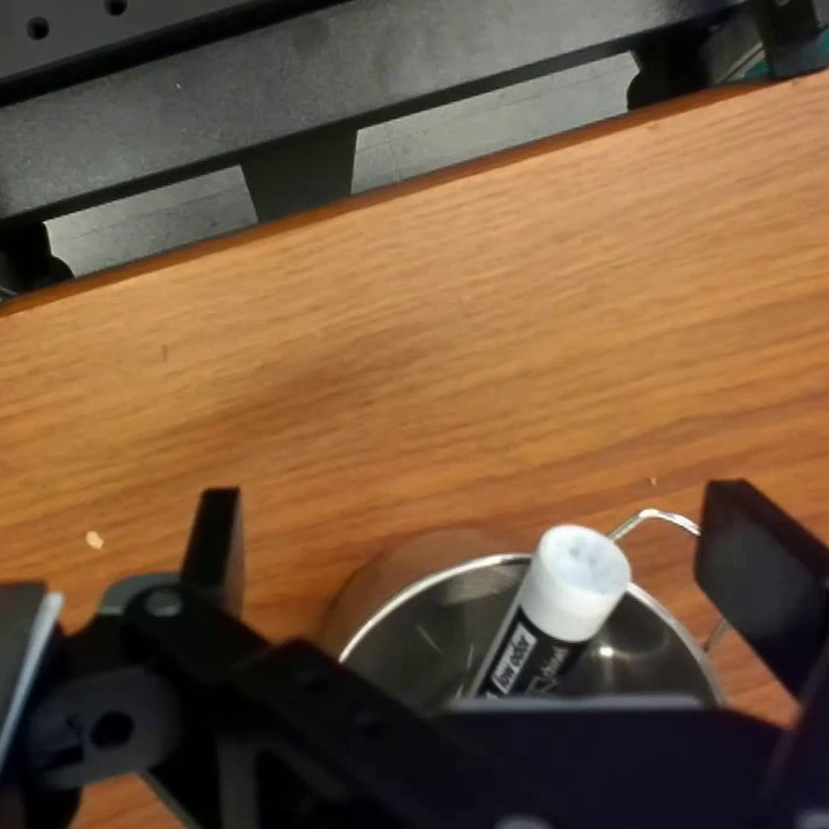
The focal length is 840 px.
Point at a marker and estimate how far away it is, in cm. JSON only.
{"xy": [576, 579], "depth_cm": 15.6}
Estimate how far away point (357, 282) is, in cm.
24.2
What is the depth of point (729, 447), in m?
0.246
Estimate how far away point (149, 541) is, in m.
0.243
